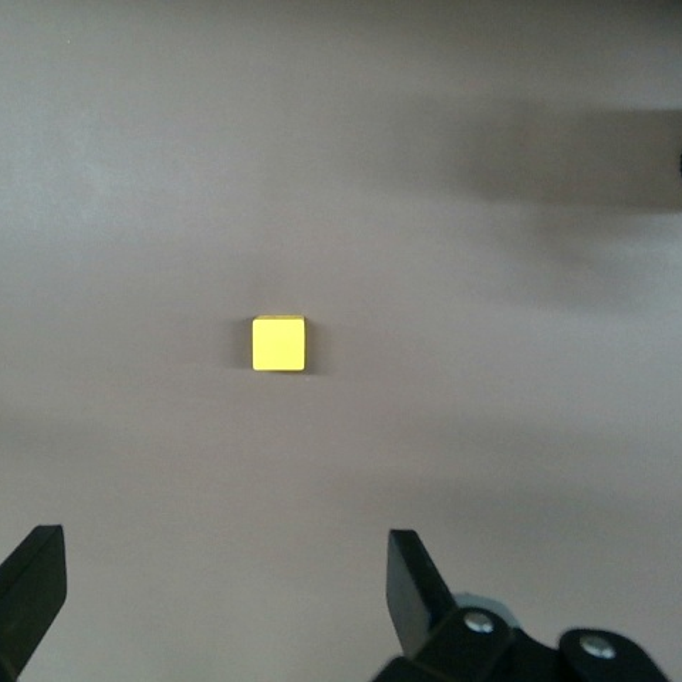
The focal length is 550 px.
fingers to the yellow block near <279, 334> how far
Approx. 37.5 centimeters
